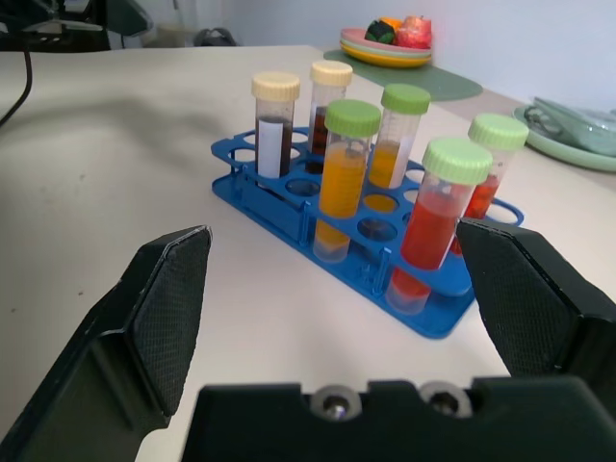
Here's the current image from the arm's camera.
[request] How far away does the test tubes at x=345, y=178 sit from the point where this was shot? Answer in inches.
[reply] ~9.7 in.
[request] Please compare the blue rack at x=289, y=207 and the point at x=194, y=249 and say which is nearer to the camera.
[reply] The point at x=194, y=249.
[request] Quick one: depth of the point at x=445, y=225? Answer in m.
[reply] ~0.207 m.
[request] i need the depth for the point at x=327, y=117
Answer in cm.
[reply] ~23.0 cm.
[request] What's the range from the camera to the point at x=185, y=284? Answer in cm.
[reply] ~8.3 cm.
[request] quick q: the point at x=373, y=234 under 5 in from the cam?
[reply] No.
